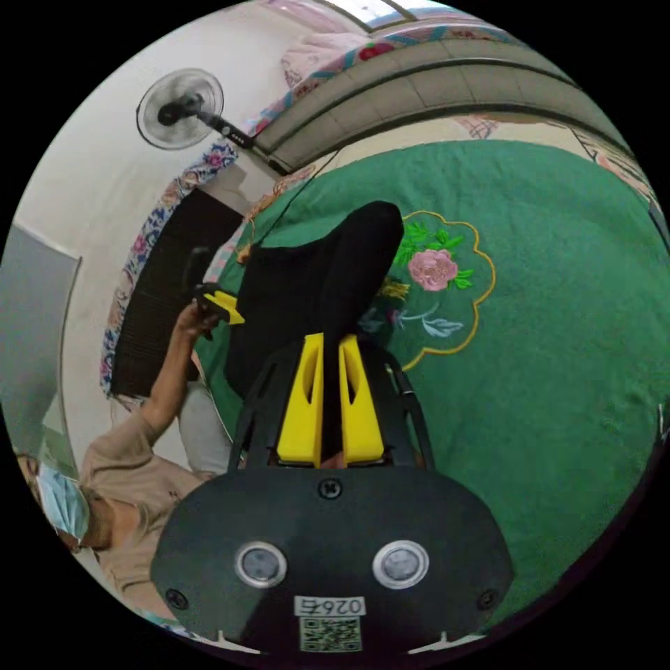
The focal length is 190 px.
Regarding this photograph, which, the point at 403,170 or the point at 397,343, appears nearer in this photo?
the point at 397,343

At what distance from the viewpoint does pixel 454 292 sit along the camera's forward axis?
189mm

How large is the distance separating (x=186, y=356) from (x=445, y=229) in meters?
0.565

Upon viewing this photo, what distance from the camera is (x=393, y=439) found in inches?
2.42

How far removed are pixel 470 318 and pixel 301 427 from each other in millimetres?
191

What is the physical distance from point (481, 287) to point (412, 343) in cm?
10.0

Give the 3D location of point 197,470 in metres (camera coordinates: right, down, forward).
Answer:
(-0.398, 0.379, 0.396)

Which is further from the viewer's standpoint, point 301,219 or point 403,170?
point 301,219

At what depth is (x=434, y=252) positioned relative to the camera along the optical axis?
0.218 meters

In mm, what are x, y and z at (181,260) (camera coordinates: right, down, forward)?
(-854, -427, 825)

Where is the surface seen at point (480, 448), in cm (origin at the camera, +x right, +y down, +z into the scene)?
(13.3, 10.2, 13.3)

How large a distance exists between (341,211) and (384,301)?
273mm

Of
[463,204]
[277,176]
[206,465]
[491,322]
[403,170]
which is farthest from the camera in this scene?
[277,176]

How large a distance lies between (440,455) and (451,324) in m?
0.133

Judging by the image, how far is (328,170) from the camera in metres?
0.486

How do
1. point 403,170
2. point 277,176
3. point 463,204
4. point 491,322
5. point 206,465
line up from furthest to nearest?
point 277,176
point 206,465
point 403,170
point 463,204
point 491,322

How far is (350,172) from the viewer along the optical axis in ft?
1.290

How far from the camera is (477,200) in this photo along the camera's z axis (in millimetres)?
188

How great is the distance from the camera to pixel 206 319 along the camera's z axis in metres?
0.374

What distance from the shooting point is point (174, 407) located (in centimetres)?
39.1

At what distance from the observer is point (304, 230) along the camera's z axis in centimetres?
45.4

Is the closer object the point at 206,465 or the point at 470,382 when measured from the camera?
the point at 470,382

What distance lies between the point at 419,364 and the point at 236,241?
1036 millimetres
